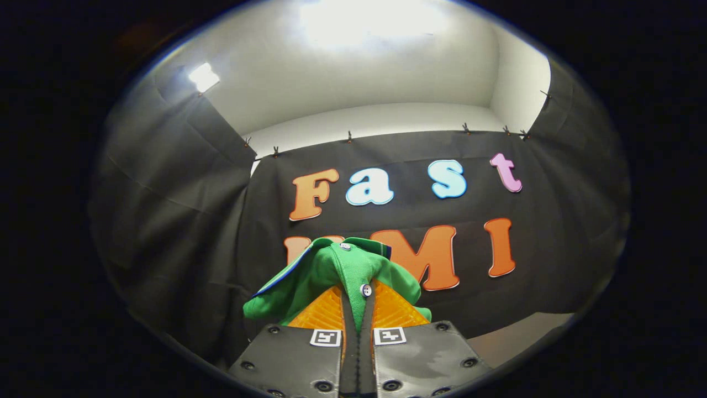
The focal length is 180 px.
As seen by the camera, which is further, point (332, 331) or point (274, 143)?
point (274, 143)

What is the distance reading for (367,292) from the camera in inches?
4.43

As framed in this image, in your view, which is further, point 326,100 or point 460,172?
point 326,100

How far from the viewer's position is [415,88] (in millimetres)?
1868

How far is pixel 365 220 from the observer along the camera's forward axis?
87.5 centimetres

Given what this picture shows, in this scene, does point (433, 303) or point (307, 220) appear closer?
point (433, 303)

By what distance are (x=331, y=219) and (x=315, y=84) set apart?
2.090 meters

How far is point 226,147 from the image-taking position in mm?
840

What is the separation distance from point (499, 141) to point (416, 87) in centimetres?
157.7

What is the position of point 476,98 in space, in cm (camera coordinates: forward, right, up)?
(187.7, 184.9, 194.0)

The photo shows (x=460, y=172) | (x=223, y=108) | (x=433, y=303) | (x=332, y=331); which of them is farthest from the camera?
(x=223, y=108)

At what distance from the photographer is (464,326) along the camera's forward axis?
530mm

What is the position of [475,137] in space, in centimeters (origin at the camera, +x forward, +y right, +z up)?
(104.4, 86.0, 57.9)

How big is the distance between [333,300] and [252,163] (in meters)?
1.391

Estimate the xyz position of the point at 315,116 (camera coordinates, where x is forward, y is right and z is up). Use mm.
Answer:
(2201, -604, 1447)

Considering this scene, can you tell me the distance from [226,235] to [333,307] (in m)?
0.999

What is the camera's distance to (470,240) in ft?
2.396

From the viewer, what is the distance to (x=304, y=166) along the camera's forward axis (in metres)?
1.153

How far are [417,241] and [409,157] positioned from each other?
589 millimetres

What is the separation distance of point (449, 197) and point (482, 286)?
544 millimetres

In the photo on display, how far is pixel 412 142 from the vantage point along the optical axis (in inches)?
43.26

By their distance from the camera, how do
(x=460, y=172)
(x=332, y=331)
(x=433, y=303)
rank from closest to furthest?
(x=332, y=331), (x=433, y=303), (x=460, y=172)

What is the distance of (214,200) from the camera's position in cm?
72.4
